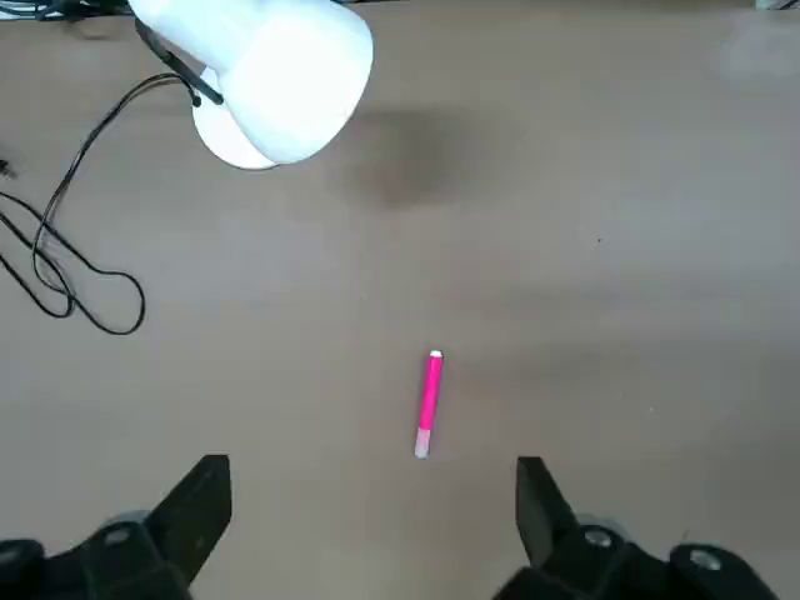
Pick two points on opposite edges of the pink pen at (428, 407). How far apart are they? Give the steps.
Physical size ≈ 13.5 cm
Edges: (421, 458), (437, 351)
Apparent size = sqrt((437 - 421)^2 + (458 - 351)^2) = 108 px
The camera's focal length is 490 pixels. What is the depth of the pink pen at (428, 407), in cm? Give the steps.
Depth = focal length * physical size / apparent size = 490 * 13.5 / 108 = 61.2 cm
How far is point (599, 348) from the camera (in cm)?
60.0
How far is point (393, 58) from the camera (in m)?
0.57
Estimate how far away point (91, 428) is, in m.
0.60
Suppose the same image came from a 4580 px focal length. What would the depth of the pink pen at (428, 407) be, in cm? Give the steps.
Depth = focal length * physical size / apparent size = 4580 * 13.5 / 108 = 572.5 cm
